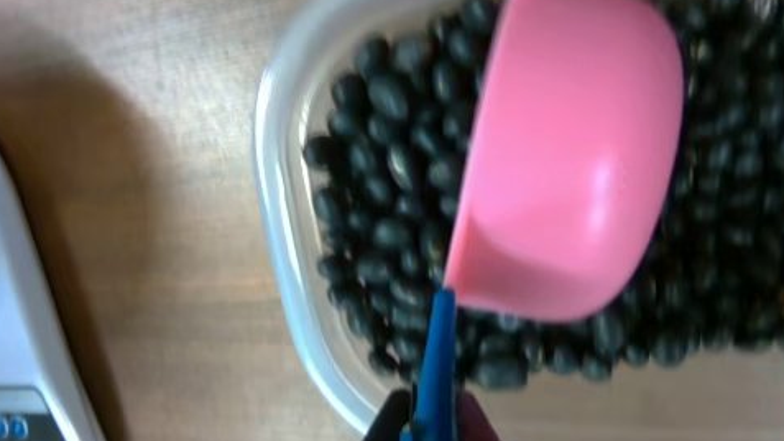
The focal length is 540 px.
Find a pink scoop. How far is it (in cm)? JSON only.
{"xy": [576, 135], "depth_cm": 10.8}
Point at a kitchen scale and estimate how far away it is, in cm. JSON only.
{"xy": [5, 427], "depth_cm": 26.1}
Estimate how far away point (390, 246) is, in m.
0.144
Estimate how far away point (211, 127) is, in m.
0.208
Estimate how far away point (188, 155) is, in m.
0.215
